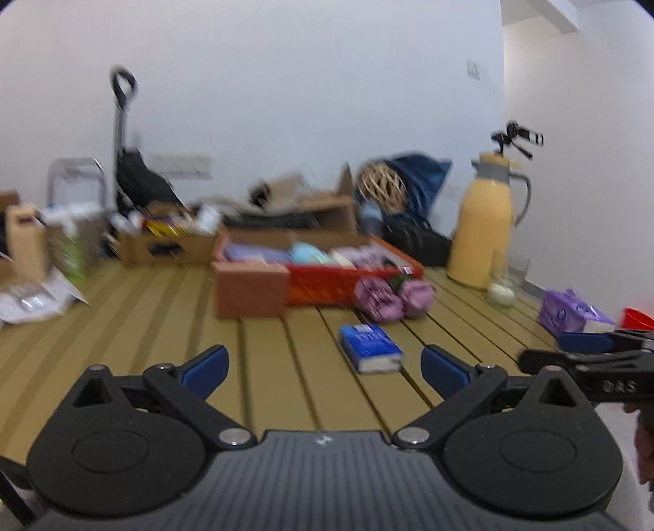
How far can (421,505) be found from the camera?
0.127 feet

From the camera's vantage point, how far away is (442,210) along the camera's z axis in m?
1.345

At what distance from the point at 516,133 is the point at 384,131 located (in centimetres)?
56.6

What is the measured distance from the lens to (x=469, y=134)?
1.259m

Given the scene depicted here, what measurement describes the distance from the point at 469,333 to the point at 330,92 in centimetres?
104.6

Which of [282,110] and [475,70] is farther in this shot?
[475,70]

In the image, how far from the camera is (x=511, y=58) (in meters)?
1.756

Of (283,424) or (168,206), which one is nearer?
(283,424)

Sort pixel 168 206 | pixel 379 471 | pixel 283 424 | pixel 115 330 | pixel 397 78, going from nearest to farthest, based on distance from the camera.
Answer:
pixel 379 471 < pixel 283 424 < pixel 115 330 < pixel 168 206 < pixel 397 78

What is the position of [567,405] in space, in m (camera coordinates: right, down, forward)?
(0.071, 0.039, 0.062)

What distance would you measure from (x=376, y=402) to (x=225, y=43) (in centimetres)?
126.0

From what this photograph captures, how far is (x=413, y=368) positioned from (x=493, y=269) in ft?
1.104

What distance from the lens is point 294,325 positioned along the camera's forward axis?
39.8 cm

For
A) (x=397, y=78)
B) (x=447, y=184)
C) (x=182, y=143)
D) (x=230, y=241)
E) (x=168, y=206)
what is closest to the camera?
(x=230, y=241)

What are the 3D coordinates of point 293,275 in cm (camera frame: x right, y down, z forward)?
(-4.5, 0.3, 42.1)

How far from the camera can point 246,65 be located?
3.089ft

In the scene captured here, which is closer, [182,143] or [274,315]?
[274,315]

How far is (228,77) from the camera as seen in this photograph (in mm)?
941

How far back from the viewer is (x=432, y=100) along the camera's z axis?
116.3 cm

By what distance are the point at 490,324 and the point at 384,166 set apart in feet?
2.605

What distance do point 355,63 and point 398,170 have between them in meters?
0.503

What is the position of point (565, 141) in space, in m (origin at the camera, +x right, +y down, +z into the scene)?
(1.645, -0.902, 1.470)

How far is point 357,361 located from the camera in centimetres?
31.5
